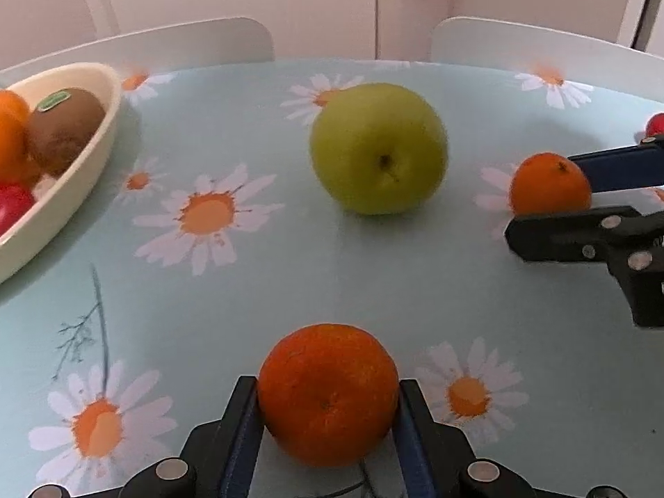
(1) How far apart are the green apple at (376, 139) and the bowl at (52, 211) in real space, point to point?
(A) 0.290 metres
(B) 0.066 metres
(C) 0.138 metres
Solution: C
(2) Is the green apple at (376, 139) more than 0.07 metres wide, edge to edge?
(A) Yes
(B) No
Solution: B
(3) Quick one: depth of the green apple at (376, 139)?
(A) 0.214 metres
(B) 0.096 metres
(C) 0.144 metres
Solution: C
